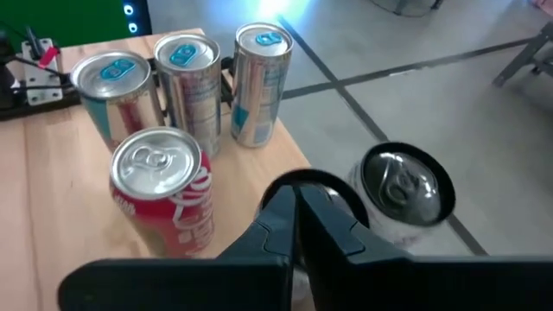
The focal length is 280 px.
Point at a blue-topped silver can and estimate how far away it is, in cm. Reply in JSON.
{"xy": [263, 42], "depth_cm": 25.1}
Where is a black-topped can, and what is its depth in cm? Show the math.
Location: (400, 180)
Endpoints: (372, 149), (429, 230)
Span in pixels = sqrt((429 - 372)^2 + (230 - 149)^2) = 99 px
True span ≈ 5.2 cm
Depth = focal length * true span / span in pixels = 280 * 5.2 / 99 = 14.7 cm
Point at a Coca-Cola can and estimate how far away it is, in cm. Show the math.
Location: (160, 174)
Endpoints: (113, 195), (211, 190)
Span in pixels = sqrt((211 - 113)^2 + (195 - 190)^2) = 98 px
True span ≈ 5.9 cm
Depth = focal length * true span / span in pixels = 280 * 5.9 / 98 = 16.9 cm
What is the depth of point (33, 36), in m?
0.550
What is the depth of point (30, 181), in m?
0.431
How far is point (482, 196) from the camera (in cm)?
162.1
